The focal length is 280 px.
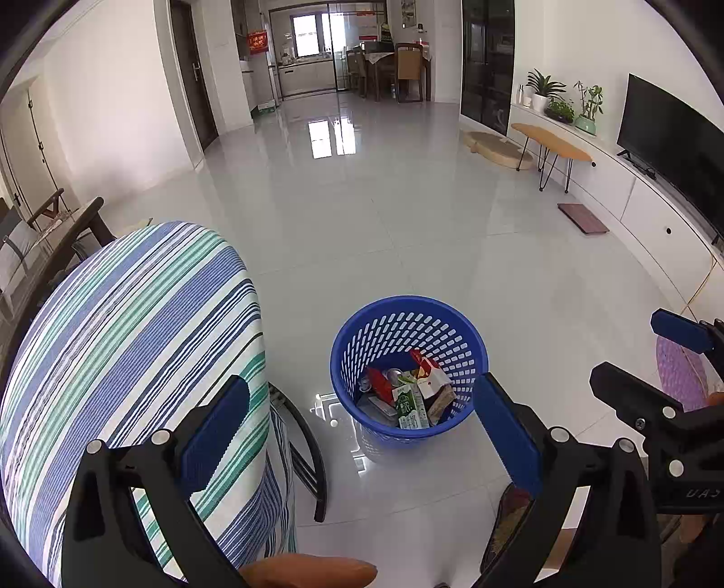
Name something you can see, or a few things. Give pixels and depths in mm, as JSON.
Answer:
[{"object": "blue perforated bin", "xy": [362, 329], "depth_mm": 513}]

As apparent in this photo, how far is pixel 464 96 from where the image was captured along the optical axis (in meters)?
2.004

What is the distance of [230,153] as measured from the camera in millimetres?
2097

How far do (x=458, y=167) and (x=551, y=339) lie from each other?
121.5 centimetres

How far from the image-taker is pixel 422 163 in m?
1.516

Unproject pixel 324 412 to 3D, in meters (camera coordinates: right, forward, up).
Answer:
(-0.090, 0.636, -0.264)

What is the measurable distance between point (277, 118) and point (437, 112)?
1.983m

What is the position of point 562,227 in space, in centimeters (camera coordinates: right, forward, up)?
(97.9, 106.2, 37.4)

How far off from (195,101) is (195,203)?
1883mm

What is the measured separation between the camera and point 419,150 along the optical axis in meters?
1.675

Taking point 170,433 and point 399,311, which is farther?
point 399,311

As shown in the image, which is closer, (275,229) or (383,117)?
(275,229)

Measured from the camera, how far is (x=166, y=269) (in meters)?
0.285

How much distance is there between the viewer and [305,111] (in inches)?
116.93

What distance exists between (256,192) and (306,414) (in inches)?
51.19

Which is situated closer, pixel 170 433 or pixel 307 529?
pixel 170 433

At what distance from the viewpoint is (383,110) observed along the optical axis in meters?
2.676

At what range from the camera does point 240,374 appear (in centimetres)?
19.0
